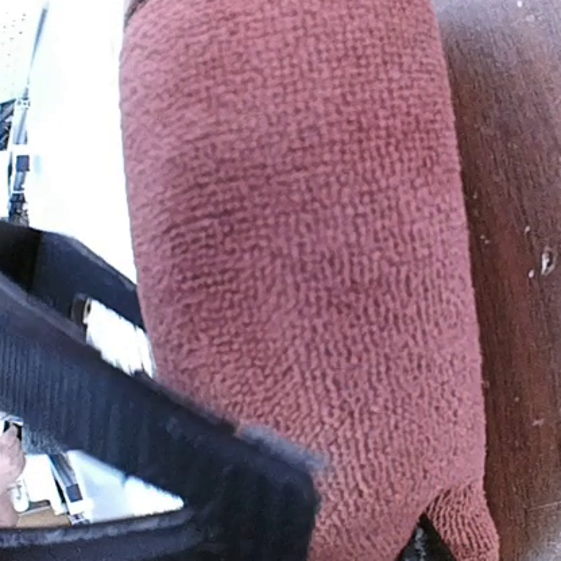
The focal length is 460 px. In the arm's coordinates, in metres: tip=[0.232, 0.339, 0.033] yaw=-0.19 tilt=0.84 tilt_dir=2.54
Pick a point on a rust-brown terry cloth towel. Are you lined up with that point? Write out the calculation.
Rust-brown terry cloth towel: at (298, 201)
Spot straight below the gripper: (409, 479)
Offset right in the picture ≈ 0.018 m (as if seen from straight overhead; perspective puts the point's pixel left of the landing spot)
Offset up in the picture ≈ 0.068 m
Picture right, in the arm's axes = (cos(yaw), sin(yaw)) = (cos(-0.19), sin(-0.19)) = (0.982, -0.189)
Picture up, in the arm's axes = (-sin(yaw), cos(yaw)) = (0.189, 0.982)
Move = offset right · picture right + offset up · picture up = 0.018 · (0.982, -0.189) + 0.068 · (0.189, 0.982) = (0.031, 0.063) m
New position = tip + move = (0.232, 0.339) + (0.031, 0.063) = (0.263, 0.402) m
Length of the move = √(0.031² + 0.063²) = 0.070 m
Lined up (within 0.02 m)? 0.070 ≥ 0.02, so no
